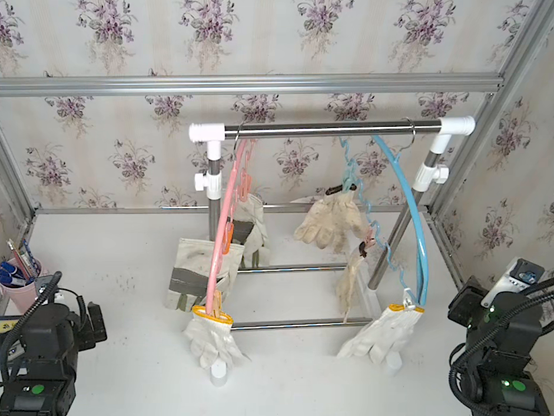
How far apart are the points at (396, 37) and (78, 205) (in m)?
0.919
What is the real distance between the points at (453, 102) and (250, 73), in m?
0.499
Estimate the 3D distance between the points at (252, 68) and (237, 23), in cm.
10.5
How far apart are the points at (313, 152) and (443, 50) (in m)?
0.369
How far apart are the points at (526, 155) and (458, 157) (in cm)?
20.0
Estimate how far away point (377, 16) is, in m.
0.896
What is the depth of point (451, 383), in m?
0.597
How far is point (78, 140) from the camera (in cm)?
110.7
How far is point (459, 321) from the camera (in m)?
0.718
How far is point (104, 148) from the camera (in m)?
1.124
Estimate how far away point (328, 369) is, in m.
0.924
